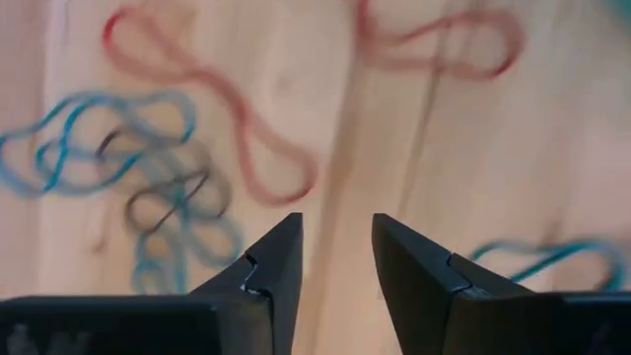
**Quick one: depth of the surface at (373, 174)? Use a full sentence.**
Along the camera's viewing axis, the surface at (373, 174) is 178 millimetres out.

**I want to know how far the surface at (596, 201) is from the camera. Use a full sentence.**
Relative to the camera, the surface at (596, 201) sits at a depth of 168 millimetres.

**Estimate the depth separation of the surface at (384, 327) relative to the surface at (505, 46). Use a full sentence.**
Along the viewing axis, the surface at (384, 327) lies beyond the surface at (505, 46) by 30 millimetres.

**Could you estimate how far the surface at (130, 106) is from the camera? Use a full sentence.**
From the look of it, the surface at (130, 106) is 187 millimetres from the camera.

**Am I right that the surface at (244, 83) is closer to the camera than the surface at (114, 287), or not? Return a boolean.**
true

**The surface at (244, 83) and the surface at (384, 327): distance? Use a full sentence.**
distance from the surface at (244, 83) to the surface at (384, 327) is roughly 164 millimetres

